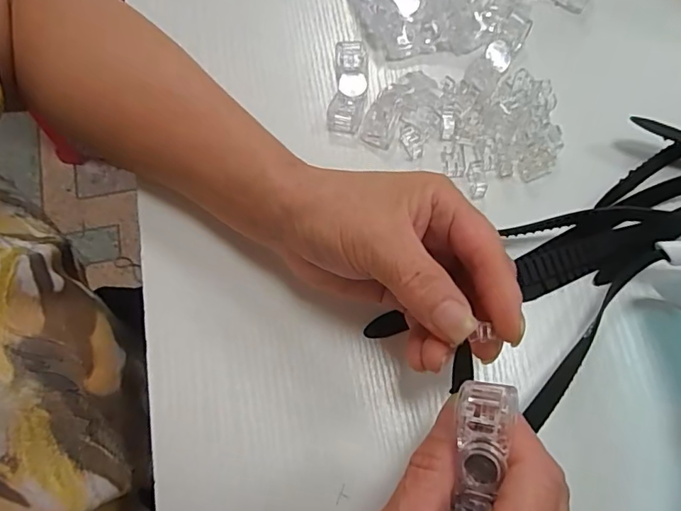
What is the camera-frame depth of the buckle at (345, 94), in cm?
29.5
